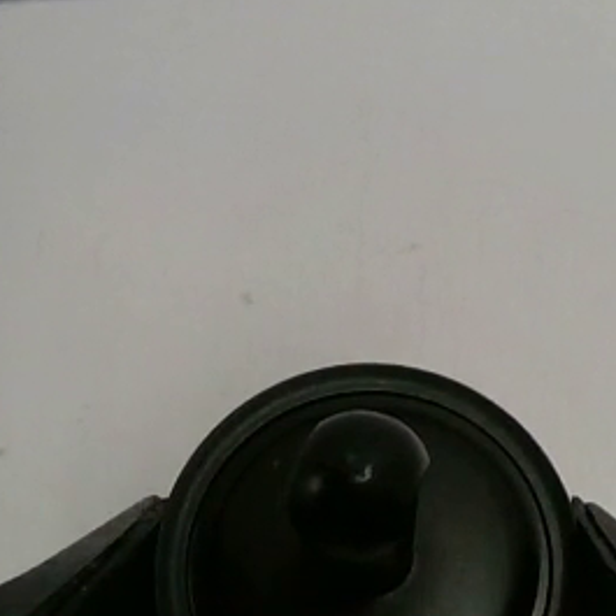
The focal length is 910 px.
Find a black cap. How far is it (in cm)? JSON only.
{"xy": [361, 566], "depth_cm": 11.5}
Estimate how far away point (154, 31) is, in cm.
38.6
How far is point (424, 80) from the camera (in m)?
0.366
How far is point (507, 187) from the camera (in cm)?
34.6
